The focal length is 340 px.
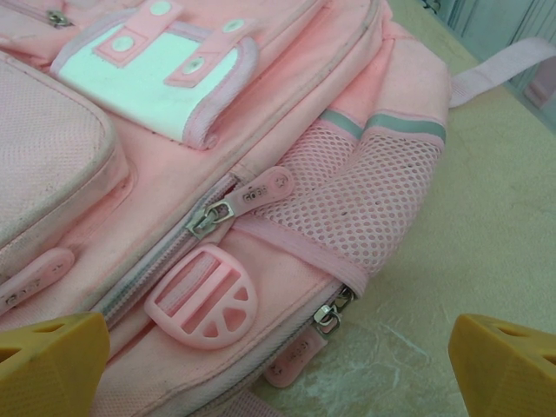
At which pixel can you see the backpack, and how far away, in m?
(261, 148), 0.152 m

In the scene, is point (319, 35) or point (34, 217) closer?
point (34, 217)

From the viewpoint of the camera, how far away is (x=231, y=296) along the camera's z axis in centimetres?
11.8

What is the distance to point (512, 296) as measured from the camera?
15.7cm

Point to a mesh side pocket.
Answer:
(365, 191)

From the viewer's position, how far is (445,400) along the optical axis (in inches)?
5.17

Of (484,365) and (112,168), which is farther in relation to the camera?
(112,168)

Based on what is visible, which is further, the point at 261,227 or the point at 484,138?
the point at 484,138

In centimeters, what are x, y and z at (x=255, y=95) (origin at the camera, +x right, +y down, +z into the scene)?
(-1.2, -5.6, 16.9)

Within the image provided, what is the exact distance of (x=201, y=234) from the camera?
0.428 ft

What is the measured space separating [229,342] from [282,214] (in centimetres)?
5.3

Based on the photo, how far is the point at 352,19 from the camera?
20.2 centimetres

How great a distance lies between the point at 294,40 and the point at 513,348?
0.179m

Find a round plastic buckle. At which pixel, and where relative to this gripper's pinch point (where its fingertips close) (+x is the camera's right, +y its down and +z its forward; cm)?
(201, 295), offset (-2.8, -0.5, 2.3)

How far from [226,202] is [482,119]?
205 millimetres

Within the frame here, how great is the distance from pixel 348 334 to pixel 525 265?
9.8 cm

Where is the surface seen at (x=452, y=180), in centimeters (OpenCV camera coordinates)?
(10.4, -1.6, 20.4)

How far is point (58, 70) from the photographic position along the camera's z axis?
0.181 m

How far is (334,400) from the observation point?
13.2 centimetres

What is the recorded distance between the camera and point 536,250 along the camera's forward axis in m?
0.173
